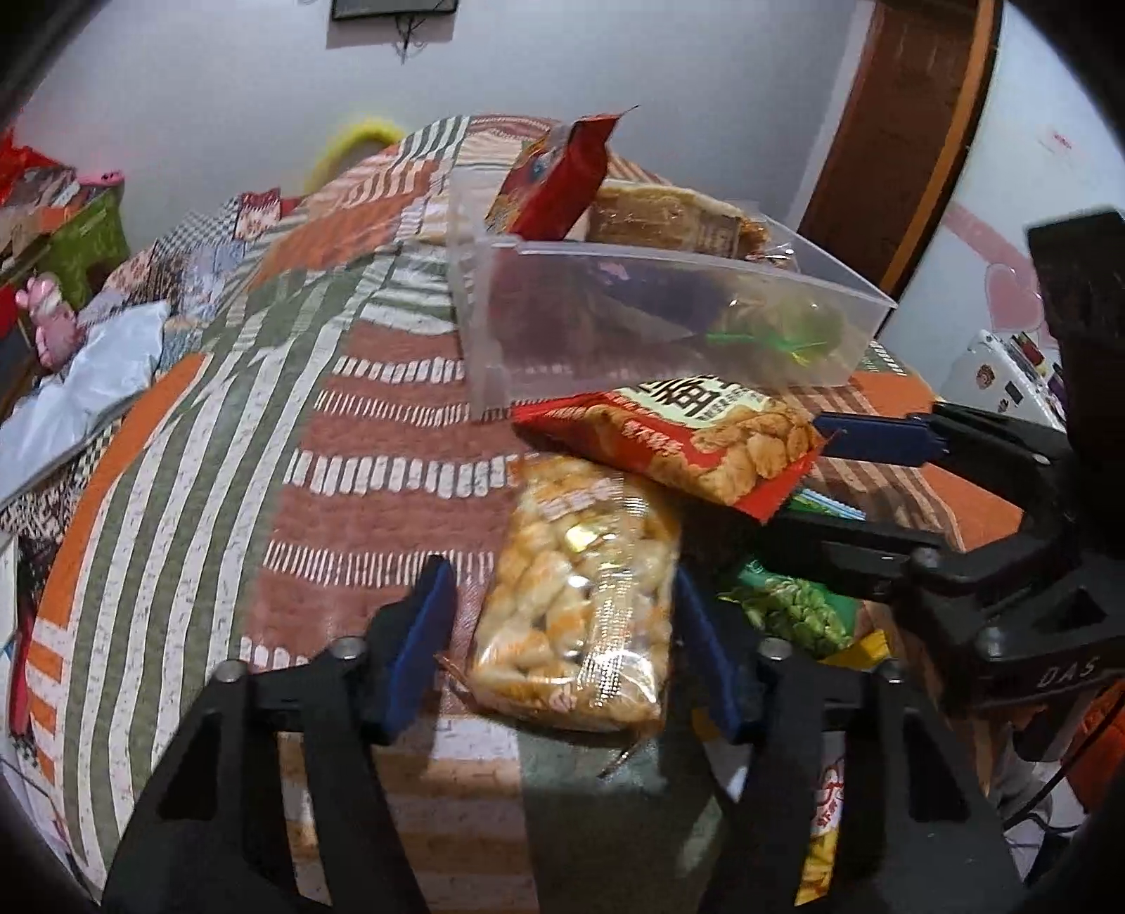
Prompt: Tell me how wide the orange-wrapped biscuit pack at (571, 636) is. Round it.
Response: 2 in

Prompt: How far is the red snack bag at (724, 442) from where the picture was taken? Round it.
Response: 4 in

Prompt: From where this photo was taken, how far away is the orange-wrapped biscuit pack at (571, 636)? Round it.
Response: 4 in

